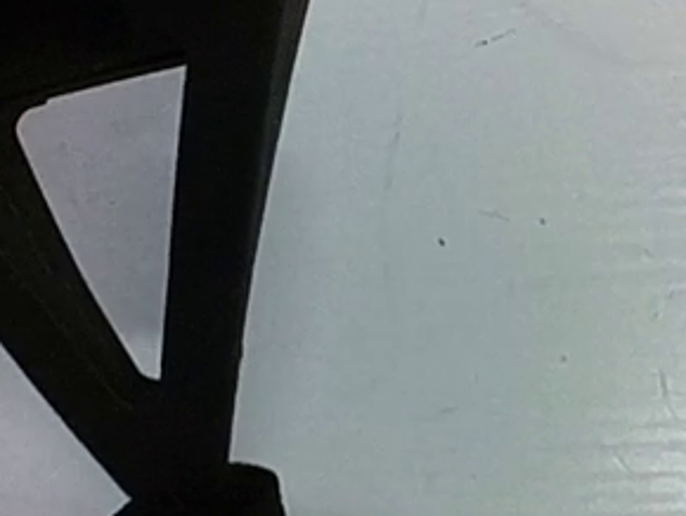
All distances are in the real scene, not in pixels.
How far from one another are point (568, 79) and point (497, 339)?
67 mm

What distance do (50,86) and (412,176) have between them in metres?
0.11

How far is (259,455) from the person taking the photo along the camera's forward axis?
17.4 cm

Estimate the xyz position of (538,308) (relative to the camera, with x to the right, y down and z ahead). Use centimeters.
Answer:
(4.2, 1.1, 17.0)

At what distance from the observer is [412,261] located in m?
0.18

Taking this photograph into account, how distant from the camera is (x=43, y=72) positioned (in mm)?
92

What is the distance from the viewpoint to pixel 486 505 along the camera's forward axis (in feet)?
0.52

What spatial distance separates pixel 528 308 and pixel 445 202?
1.25 inches

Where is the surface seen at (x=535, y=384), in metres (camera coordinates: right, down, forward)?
(0.040, 0.027, 0.165)

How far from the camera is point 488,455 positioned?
0.16m

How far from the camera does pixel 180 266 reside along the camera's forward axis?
98 millimetres

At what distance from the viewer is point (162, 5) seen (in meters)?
0.08

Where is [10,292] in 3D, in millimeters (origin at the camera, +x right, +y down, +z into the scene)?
(-43, 4, 97)

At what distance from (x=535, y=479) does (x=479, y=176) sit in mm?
70

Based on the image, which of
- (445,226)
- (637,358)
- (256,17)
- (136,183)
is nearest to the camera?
(256,17)

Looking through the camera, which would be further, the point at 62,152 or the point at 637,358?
the point at 62,152

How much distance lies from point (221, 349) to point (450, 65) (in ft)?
0.39

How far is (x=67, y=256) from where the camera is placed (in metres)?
0.11

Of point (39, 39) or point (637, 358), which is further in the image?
point (637, 358)

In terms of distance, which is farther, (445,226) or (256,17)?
(445,226)

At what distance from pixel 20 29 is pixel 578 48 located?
0.14 m

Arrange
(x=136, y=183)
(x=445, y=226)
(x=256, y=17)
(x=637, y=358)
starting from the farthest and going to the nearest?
(x=136, y=183) > (x=445, y=226) > (x=637, y=358) > (x=256, y=17)

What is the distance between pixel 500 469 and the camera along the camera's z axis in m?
0.16
